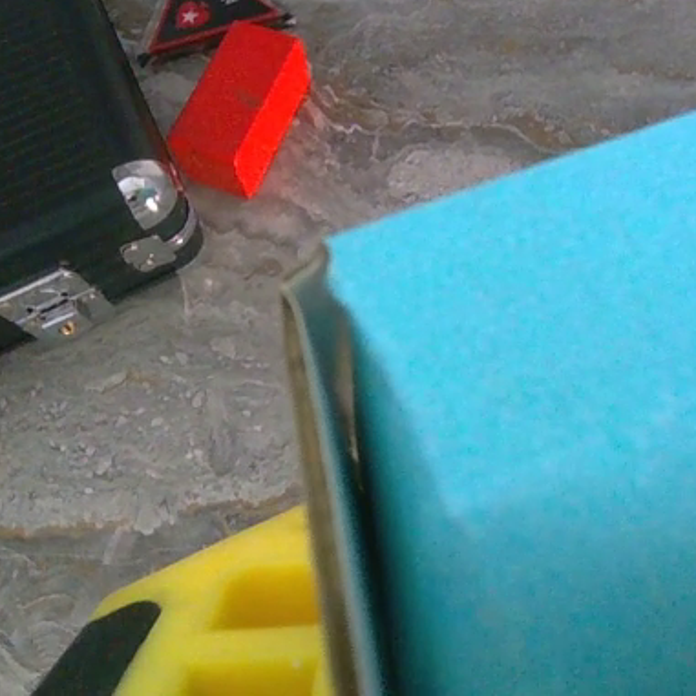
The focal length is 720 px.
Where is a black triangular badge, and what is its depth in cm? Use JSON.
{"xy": [210, 0], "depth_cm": 31.4}
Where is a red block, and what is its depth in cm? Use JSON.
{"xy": [227, 134], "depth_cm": 26.2}
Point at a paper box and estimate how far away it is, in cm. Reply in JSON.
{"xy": [642, 380], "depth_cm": 6.0}
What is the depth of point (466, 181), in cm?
28.6
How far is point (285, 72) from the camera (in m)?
0.276
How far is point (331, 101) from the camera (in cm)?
30.2
